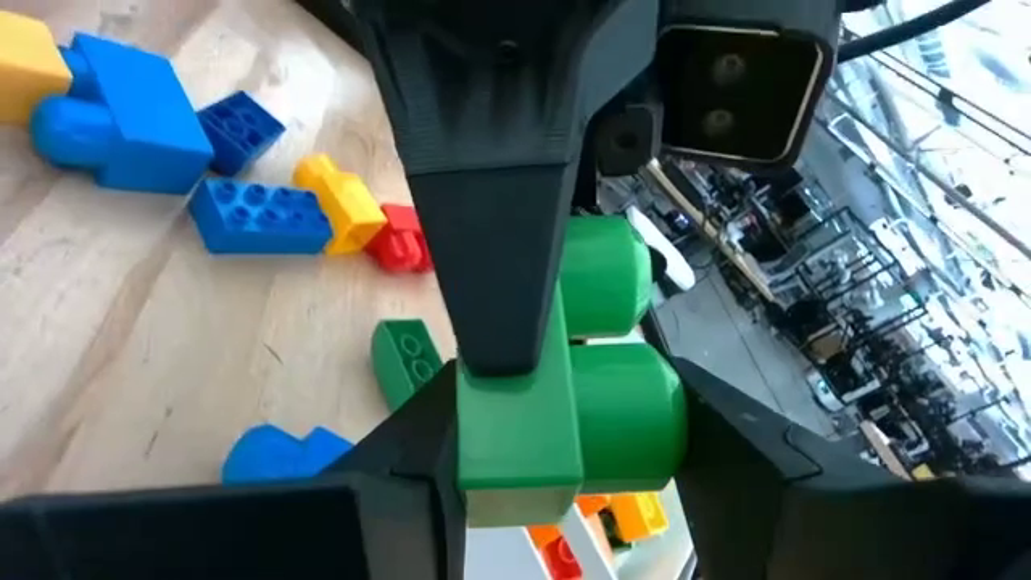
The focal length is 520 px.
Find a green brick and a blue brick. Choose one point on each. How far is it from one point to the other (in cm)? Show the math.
Green brick: pixel (406, 360), depth ~ 28.4 cm
Blue brick: pixel (245, 129), depth ~ 29.0 cm
Difference across the image ~ 15.7 cm
Depth difference = 29.0 - 28.4 = 0.6 cm
Straight-line distance = sqrt(difference across the image**2 + depth difference**2) = sqrt(15.7**2 + 0.6**2) = 15.7 cm
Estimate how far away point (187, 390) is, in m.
0.207
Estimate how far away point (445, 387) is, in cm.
9.0
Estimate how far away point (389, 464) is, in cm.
6.3
